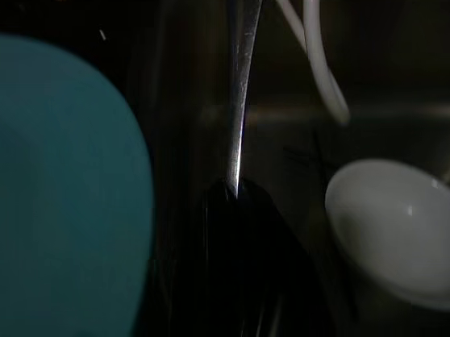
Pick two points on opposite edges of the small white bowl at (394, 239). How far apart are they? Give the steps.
Physical size ≈ 13.9 cm
Endpoints: (394, 161), (394, 296)
Apparent size = 296 − 161 = 135 px
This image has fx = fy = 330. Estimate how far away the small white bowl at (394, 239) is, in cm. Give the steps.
Distance from the camera = focal length × physical size ÷ apparent size = 330 × 13.9 ÷ 135 = 34.0 cm
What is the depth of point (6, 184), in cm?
12.1
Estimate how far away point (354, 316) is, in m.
0.30
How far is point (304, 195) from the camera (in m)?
0.37
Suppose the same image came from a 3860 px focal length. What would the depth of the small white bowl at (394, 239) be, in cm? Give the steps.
Distance from the camera = focal length × physical size ÷ apparent size = 3860 × 13.9 ÷ 135 = 397.4 cm
